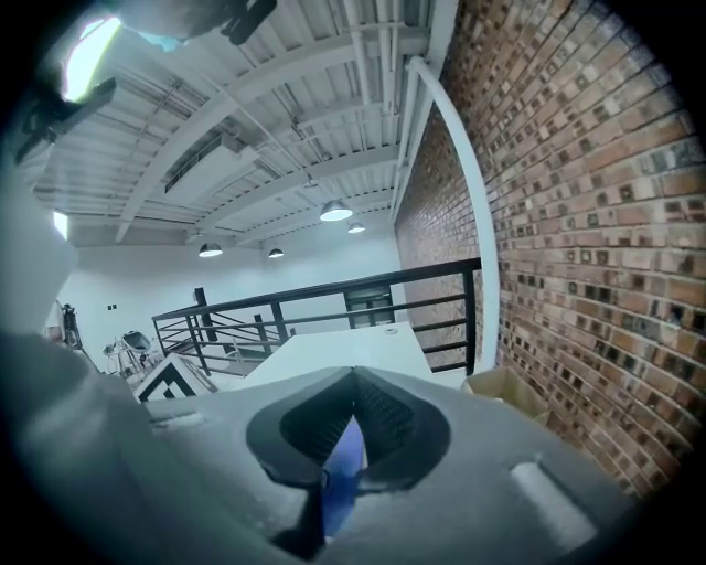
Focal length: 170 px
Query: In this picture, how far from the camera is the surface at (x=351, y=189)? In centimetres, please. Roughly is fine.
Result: Maybe 401 centimetres.
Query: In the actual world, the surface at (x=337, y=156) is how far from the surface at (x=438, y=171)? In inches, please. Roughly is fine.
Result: Roughly 75 inches.
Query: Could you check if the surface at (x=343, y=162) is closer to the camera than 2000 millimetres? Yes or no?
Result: No.
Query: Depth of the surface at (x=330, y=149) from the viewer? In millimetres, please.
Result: Roughly 2264 millimetres from the viewpoint.
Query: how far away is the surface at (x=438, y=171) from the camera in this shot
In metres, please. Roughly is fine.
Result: Its depth is about 1.41 metres.
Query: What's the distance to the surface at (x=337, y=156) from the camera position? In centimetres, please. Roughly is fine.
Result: It's about 248 centimetres away.
